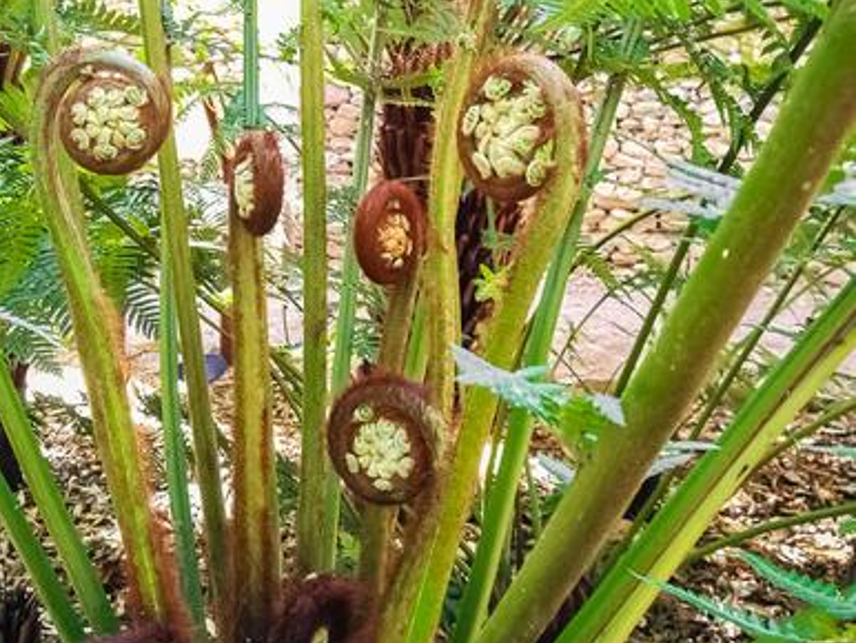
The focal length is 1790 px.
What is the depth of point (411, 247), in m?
0.895
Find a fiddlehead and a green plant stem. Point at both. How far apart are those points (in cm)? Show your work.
Fiddlehead: pixel (89, 291), depth ≈ 85.9 cm
Green plant stem: pixel (158, 58), depth ≈ 93.3 cm
Offset in the image plane ≈ 11.8 cm
Depth offset = 93.3 - 85.9 = 7.4 cm
Total distance = √(offset in the image plane² + depth offset²) = √(11.8² + 7.4²) = 13.9 cm
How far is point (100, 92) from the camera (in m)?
0.808
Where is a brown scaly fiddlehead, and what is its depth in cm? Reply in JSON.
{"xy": [548, 185], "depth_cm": 73.4}
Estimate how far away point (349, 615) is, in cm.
91.1
